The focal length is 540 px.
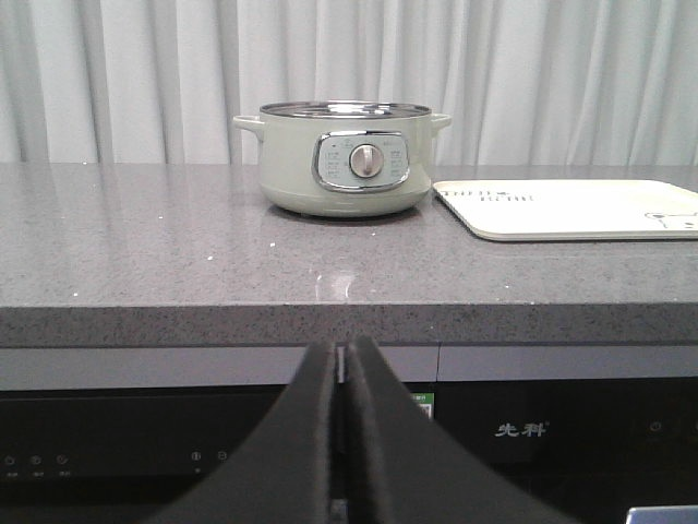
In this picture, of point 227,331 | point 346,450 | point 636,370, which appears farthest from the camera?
point 636,370

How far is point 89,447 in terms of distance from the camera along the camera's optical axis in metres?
0.518

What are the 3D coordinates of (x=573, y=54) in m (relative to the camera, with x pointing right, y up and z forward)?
(0.454, 0.356, 1.047)

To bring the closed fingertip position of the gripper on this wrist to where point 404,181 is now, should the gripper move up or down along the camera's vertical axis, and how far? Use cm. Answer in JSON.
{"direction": "up", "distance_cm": 10.3}

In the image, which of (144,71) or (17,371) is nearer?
(17,371)

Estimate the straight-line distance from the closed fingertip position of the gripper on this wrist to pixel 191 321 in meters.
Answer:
0.382

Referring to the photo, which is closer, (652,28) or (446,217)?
(446,217)

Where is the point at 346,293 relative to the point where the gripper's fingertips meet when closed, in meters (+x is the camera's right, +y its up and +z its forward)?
(0.008, -0.020, 0.375)

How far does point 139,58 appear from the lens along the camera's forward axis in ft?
3.355

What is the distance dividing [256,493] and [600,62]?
1.153 metres

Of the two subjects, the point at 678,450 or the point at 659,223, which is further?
the point at 659,223

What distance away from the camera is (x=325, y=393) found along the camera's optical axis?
92 millimetres

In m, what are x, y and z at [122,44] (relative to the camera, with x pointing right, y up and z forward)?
(-0.399, 0.363, 1.012)

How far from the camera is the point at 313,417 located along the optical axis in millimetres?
84

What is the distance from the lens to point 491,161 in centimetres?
109.6

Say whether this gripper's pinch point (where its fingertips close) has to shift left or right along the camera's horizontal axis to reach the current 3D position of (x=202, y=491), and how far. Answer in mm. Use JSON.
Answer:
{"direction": "left", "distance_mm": 16}

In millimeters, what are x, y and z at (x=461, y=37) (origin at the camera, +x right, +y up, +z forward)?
(230, 372, 1003)

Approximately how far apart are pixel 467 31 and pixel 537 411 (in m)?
0.731

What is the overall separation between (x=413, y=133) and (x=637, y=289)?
311mm

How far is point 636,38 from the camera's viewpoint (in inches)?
40.96

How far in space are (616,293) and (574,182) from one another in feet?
1.389

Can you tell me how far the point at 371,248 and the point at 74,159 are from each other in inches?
29.44

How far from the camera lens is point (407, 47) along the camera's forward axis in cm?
103.0

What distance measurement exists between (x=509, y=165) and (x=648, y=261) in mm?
550

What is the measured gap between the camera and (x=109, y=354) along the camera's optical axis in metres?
0.487

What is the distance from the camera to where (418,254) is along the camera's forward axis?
591 millimetres

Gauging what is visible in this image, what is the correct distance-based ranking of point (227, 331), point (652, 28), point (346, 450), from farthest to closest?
1. point (652, 28)
2. point (227, 331)
3. point (346, 450)
